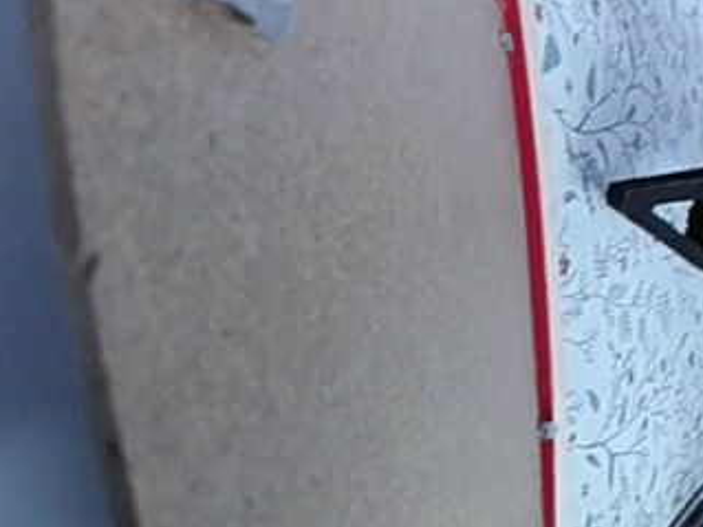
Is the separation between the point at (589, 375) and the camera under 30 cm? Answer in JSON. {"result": false}
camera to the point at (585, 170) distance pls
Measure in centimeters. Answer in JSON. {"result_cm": 42.3}
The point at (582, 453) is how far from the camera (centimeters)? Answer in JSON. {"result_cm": 42.4}
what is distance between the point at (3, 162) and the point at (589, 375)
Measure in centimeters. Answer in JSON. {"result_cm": 35.8}
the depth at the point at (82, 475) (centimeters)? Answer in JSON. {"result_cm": 17.2}
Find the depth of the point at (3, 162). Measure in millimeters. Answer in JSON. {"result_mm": 161}
